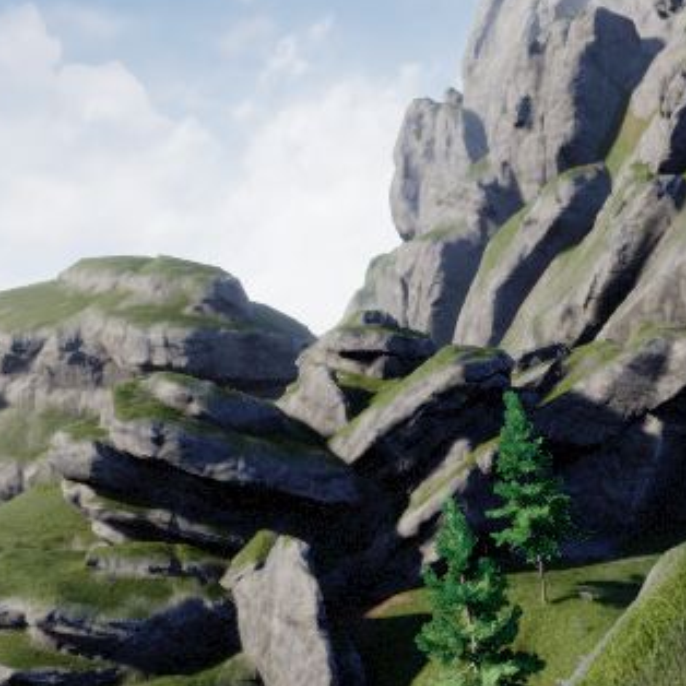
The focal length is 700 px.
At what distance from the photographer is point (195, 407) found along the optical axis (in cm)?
4241

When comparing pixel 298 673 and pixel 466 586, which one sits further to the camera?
pixel 298 673

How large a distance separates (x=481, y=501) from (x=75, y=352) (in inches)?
1799

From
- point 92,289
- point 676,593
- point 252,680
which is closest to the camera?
point 676,593

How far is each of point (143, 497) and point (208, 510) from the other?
3996 mm

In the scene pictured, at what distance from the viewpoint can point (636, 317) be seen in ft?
156

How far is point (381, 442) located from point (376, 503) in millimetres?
4337

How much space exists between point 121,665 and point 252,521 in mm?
10551

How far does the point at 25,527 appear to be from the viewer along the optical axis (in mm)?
48055

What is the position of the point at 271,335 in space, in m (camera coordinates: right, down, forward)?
(-6.80, -0.48, 69.96)

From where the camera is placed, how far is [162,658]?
36556 mm

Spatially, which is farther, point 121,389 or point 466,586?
point 121,389

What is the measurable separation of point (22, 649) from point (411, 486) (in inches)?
875

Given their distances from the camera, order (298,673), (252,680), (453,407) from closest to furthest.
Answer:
1. (298,673)
2. (252,680)
3. (453,407)

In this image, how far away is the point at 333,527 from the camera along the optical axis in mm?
44687

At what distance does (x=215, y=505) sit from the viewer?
4270cm

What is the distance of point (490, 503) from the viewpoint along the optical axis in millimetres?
39701

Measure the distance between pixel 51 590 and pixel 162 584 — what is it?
18.4 ft

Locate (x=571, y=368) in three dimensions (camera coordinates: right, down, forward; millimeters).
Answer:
(16104, 1914, 47889)

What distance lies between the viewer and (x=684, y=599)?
204 inches

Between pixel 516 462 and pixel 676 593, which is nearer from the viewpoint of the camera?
pixel 676 593

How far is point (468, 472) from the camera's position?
38995 mm

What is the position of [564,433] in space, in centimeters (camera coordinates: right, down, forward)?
(1435, 597, 4378)
